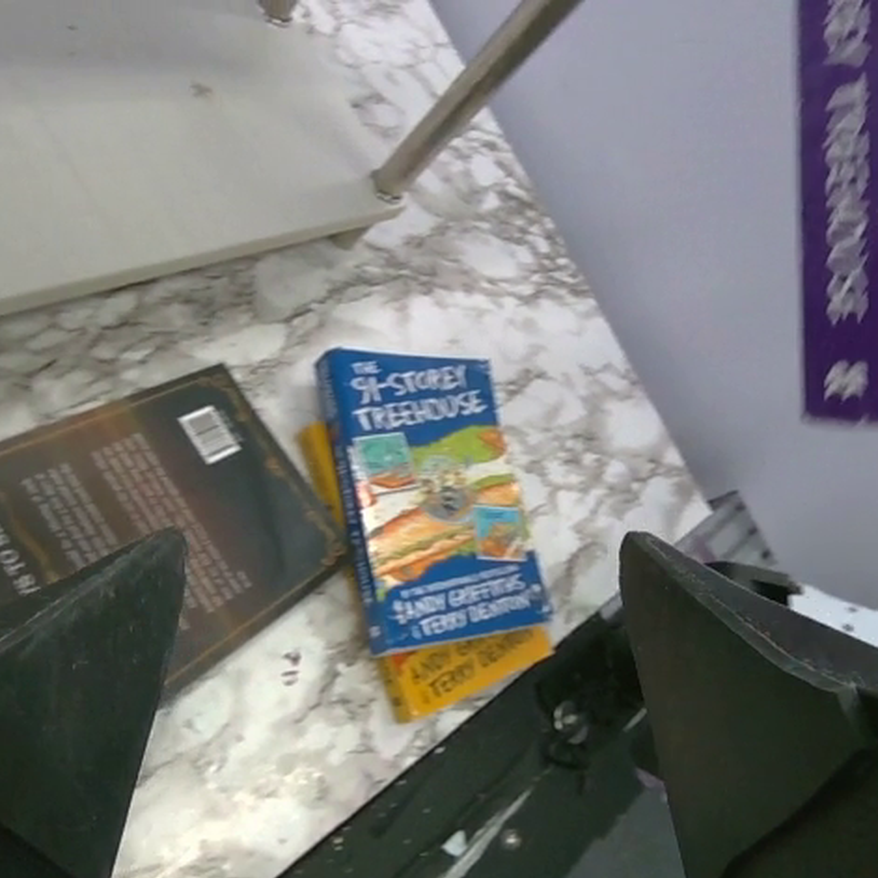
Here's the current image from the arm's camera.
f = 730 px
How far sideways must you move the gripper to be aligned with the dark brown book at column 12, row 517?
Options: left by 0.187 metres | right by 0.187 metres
left by 0.187 metres
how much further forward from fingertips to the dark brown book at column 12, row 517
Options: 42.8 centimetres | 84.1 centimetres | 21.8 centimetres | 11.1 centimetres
11.1 centimetres
